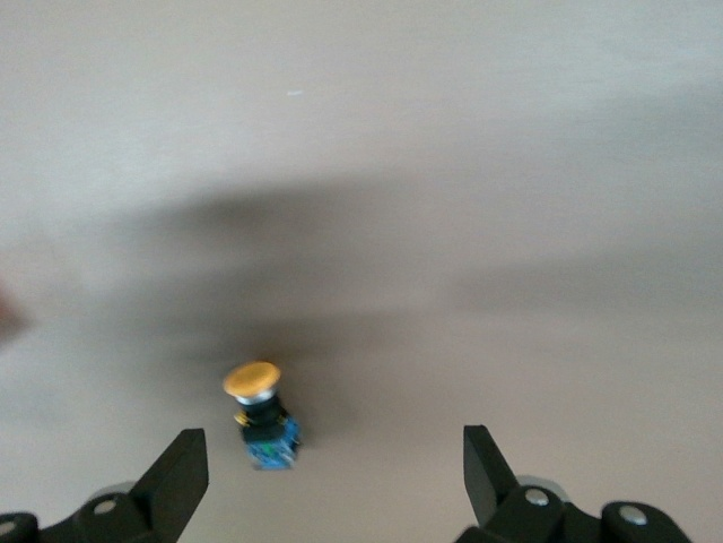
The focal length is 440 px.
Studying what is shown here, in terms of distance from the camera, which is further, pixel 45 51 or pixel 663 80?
pixel 45 51

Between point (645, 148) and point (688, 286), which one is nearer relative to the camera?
point (645, 148)

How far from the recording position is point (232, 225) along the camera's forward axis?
0.995 feet

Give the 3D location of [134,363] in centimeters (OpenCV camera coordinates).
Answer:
(-18.6, 7.3, 35.2)

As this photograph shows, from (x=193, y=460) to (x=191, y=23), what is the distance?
0.831ft

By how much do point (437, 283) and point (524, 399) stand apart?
109 millimetres

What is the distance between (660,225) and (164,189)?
1.061ft

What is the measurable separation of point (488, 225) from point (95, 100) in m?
0.272

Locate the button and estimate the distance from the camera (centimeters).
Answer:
(261, 414), 31.9 centimeters

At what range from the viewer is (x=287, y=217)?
297 millimetres

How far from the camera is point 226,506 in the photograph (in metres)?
0.391

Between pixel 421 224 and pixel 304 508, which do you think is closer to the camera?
pixel 421 224

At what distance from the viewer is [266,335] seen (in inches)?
12.91

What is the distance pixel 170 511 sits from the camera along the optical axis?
12.1cm

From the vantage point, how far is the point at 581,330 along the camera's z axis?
294 mm

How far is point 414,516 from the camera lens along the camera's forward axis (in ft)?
1.197

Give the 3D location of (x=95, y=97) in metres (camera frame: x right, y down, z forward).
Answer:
(-0.179, -0.117, 0.288)

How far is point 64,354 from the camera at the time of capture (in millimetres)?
358
